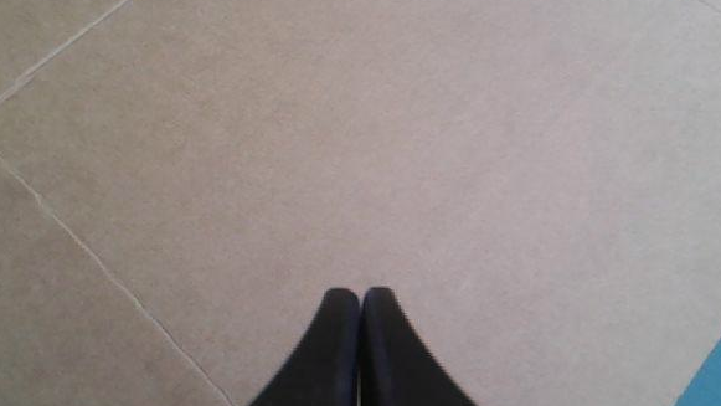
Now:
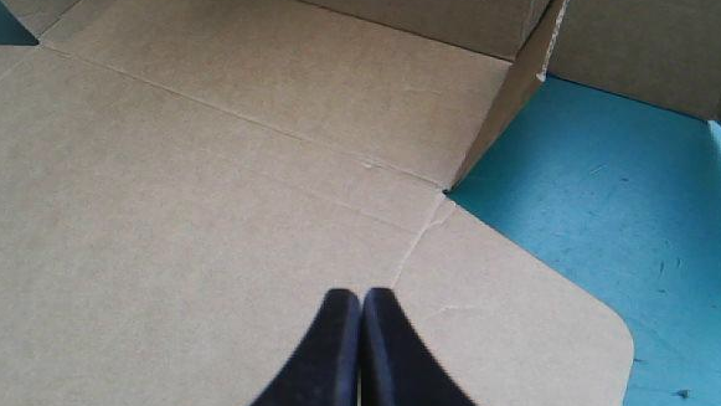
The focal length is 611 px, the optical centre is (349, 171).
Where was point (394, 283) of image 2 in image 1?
[382, 223]
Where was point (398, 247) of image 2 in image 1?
[391, 182]
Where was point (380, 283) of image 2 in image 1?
[367, 221]
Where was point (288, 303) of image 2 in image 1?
[267, 235]
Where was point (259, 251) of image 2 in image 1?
[237, 171]
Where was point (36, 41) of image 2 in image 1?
out of view
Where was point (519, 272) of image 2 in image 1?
[516, 222]
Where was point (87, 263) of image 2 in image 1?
[40, 167]
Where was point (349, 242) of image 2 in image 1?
[337, 171]
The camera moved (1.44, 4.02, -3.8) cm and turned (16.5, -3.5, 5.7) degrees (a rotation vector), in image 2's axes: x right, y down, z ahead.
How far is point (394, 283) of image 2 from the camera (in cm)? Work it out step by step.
Match in image 1: (382, 223)
Lens distortion: small
With the camera's turn undone = (382, 223) rotated by (-16.5, 3.5, -5.7) degrees = (438, 405)
Shift in y = 405 - 283 = 122 px
Pixels from centre = 405 - 171 = 234 px
Depth = (focal length * move down - pixels from centre * move ahead) / shift = (611 * 4.02 - 234 * (-3.8)) / 122 = (2456.22 - (-889.2)) / 122 = 3345.42 / 122 = 27.4 cm
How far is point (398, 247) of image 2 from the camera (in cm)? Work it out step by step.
Match in image 1: (391, 182)
Lens distortion: small
With the camera's turn undone = (391, 182) rotated by (-16.5, 3.5, -5.7) degrees = (442, 358)
Shift in y = 358 - 247 = 111 px
Pixels from centre = 358 - 171 = 187 px
Depth = (focal length * move down - pixels from centre * move ahead) / shift = (611 * 4.02 - 187 * (-3.8)) / 111 = (2456.22 - (-710.6)) / 111 = 3166.82 / 111 = 28.5 cm
